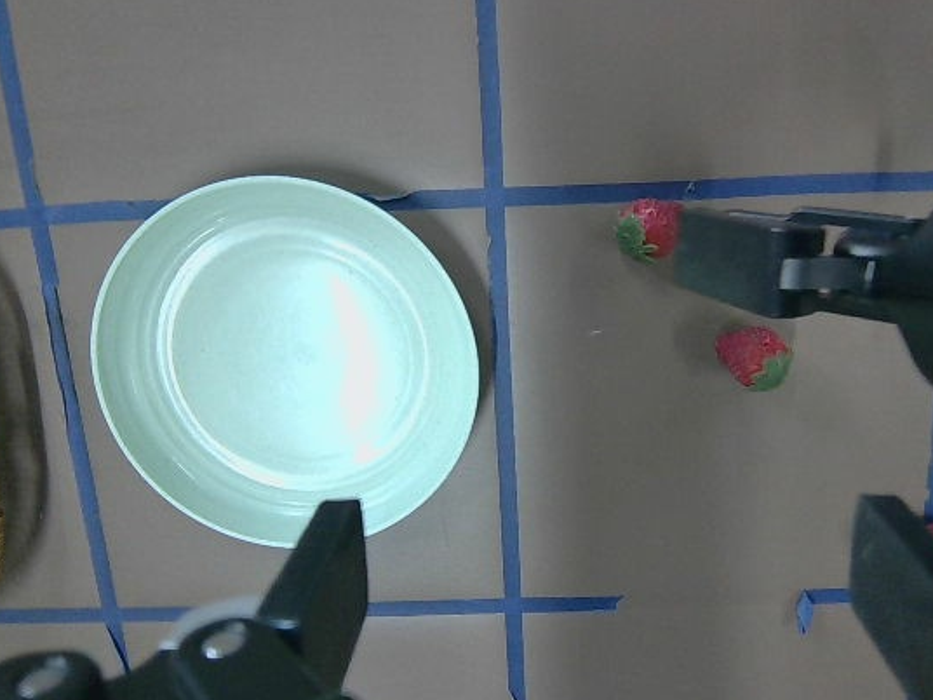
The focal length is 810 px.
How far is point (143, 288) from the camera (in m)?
0.413
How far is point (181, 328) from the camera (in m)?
0.427
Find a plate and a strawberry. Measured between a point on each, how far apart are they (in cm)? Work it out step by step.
Plate: pixel (284, 349), depth ≈ 43.0 cm
Strawberry: pixel (756, 354), depth ≈ 40.6 cm
Offset in the image plane ≈ 24.3 cm
Depth offset = 43.0 − 40.6 = 2.4 cm
Distance = √(offset in the image plane² + depth offset²) = √(24.3² + 2.4²) = 24.4 cm
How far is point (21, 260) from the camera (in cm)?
42.5
